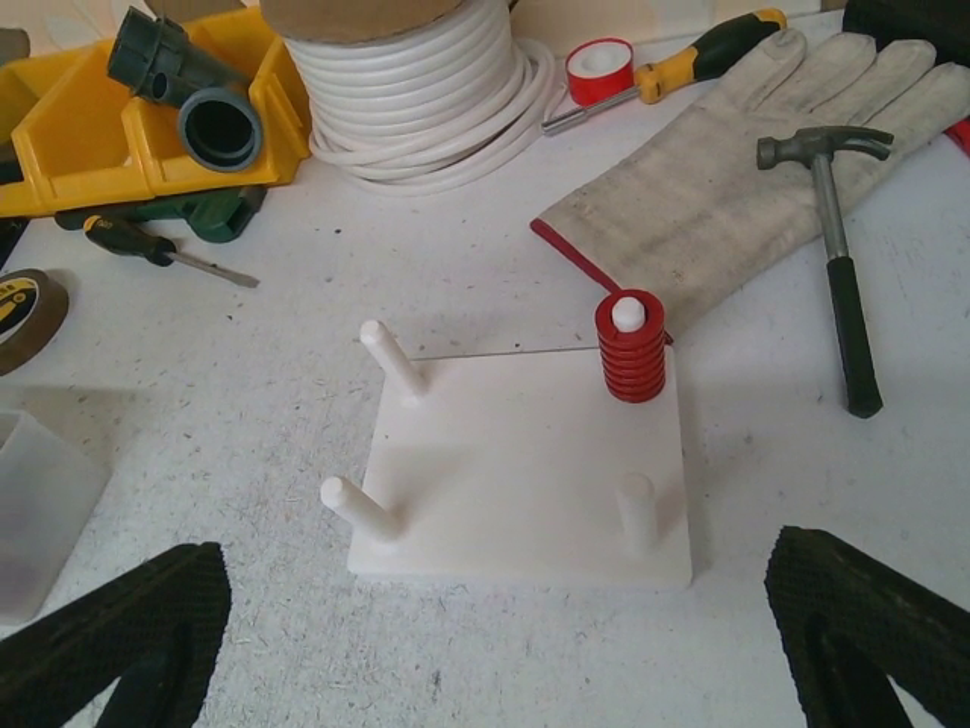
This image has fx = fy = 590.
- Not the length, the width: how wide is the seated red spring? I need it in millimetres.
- 29mm
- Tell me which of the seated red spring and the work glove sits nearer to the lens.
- The seated red spring
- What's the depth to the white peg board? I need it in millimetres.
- 289mm
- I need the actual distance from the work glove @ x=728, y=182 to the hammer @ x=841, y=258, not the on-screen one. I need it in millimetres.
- 83mm
